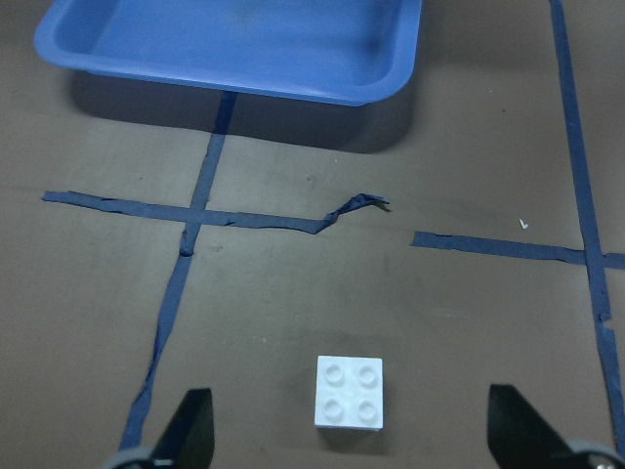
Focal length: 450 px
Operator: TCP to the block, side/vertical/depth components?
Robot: Right by 0.004 m / down by 0.025 m / forward by 0.051 m
